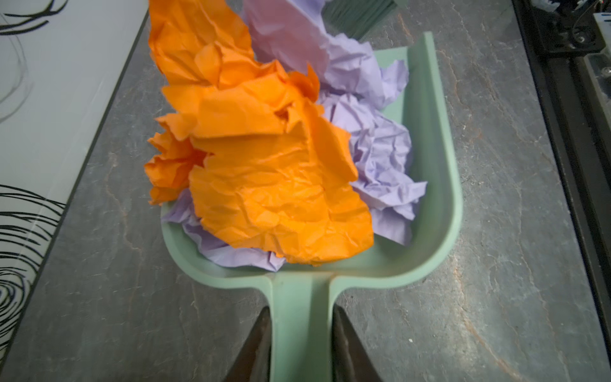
Report the depth value at the spot at (x=97, y=19). Give it in centimeters.
around 42.3 centimeters
Given 3 centimeters, is the spot at (x=259, y=348) nearer the camera than that? (yes/no)
no
Which is the more distant of the spot at (x=529, y=177) and the spot at (x=305, y=125)?
the spot at (x=529, y=177)
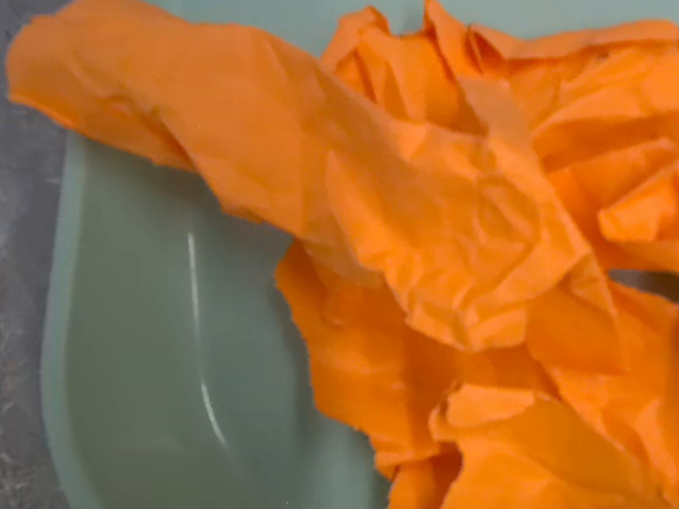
Report the depth value at the spot at (x=299, y=1). Give it in centimeters.
around 13.9 centimeters
Given 20 centimeters, is the spot at (x=413, y=79) nearer the camera than that? (yes/no)
yes
Which is the more distant of the spot at (x=13, y=131) and the spot at (x=502, y=179)?
the spot at (x=13, y=131)
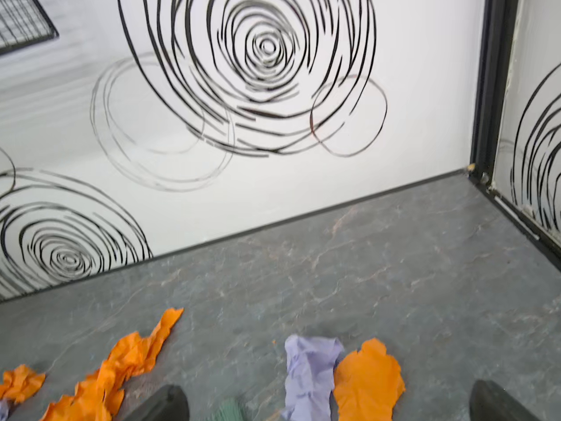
Report the depth value at the spot at (x=253, y=53). Give it in centimeters.
around 42.6 centimeters
Given 23 centimeters, is the spot at (x=71, y=227) nearer the camera than that? (yes/no)
no
Which is the more distant of the spot at (x=218, y=176) and the spot at (x=337, y=75)?
the spot at (x=218, y=176)
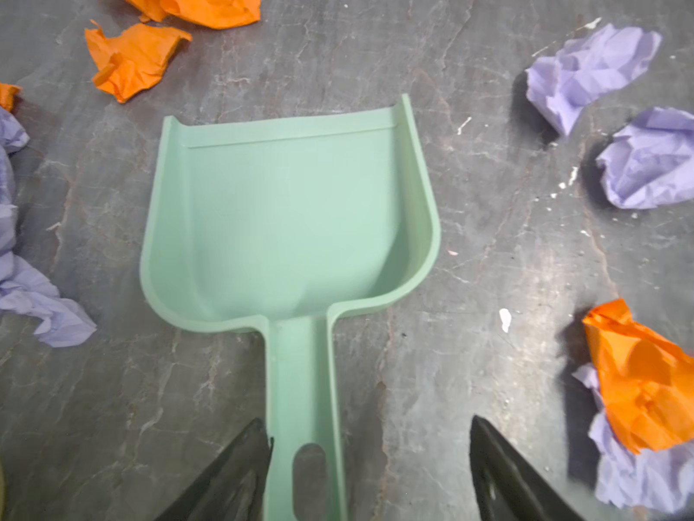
Report the depth value at the spot at (x=490, y=25). Give it in centimeters.
around 20.6 centimeters
Given 8 centimeters, is the spot at (x=347, y=234) nearer the camera than that? (yes/no)
no
